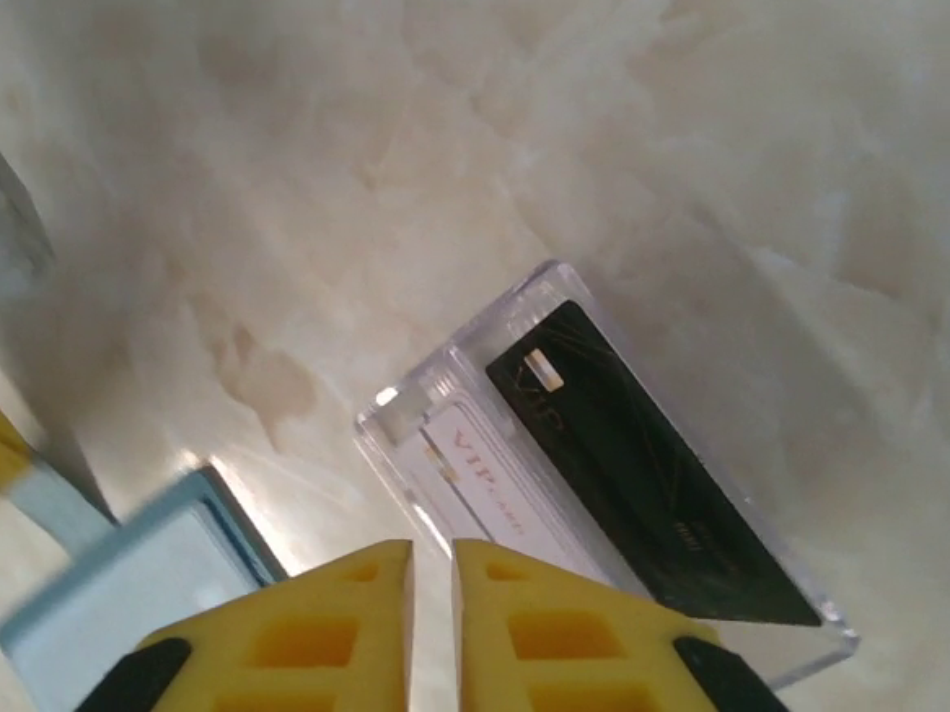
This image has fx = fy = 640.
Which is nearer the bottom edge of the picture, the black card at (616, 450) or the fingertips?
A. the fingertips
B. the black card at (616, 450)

A

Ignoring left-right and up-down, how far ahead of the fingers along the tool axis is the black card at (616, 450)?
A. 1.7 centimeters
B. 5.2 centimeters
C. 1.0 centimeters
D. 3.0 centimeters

B

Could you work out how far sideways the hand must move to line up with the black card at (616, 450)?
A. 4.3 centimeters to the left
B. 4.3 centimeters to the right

B

